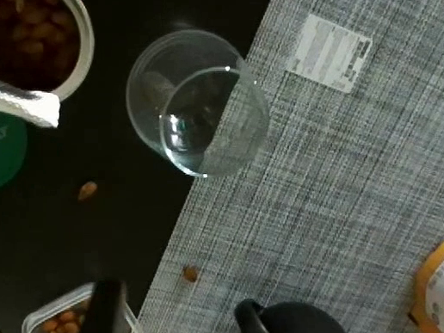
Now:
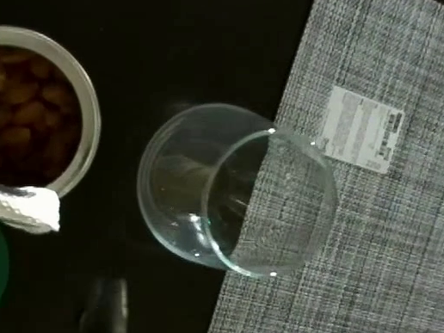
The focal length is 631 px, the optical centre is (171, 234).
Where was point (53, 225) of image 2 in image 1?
[53, 123]
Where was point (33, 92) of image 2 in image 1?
[45, 15]
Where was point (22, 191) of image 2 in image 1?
[32, 95]
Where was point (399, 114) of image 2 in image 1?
[368, 41]
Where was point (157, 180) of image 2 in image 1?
[141, 90]
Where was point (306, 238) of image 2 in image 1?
[271, 142]
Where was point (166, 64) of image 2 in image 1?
out of view
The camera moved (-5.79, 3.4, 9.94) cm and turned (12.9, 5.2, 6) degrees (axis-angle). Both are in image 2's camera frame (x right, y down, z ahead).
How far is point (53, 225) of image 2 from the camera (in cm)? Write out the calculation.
Same point in image 1: (53, 123)
Lens distortion: small
Corrected for the turn = (53, 123) rotated by (-12.9, -5.2, -6) degrees = (-9, 281)
Disparity in x = -9 − 53 = -62 px
Pixels from centre = -9 − 171 = -180 px
Depth = (focal length × move right − pixels from centre × move ahead) / disparity = (631 × (-5.79) − (-180) × 9.94) / (-62) = (-3653.49 − (-1789.2)) / (-62) = -1864.29 / (-62) = 30.1 cm
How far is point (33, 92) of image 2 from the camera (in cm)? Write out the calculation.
Same point in image 1: (45, 15)
Lens distortion: small
Corrected for the turn = (45, 15) rotated by (-12.9, -5.2, -6) degrees = (-23, 178)
Disparity in y = 178 − 92 = 86 px
Pixels from centre = 178 − 234 = -56 px
Depth = (focal length × move down − pixels from centre × move ahead) / disparity = (631 × 3.4 − (-56) × 9.94) / 86 = (2145.4 − (-556.64)) / 86 = 2702.04 / 86 = 31.4 cm
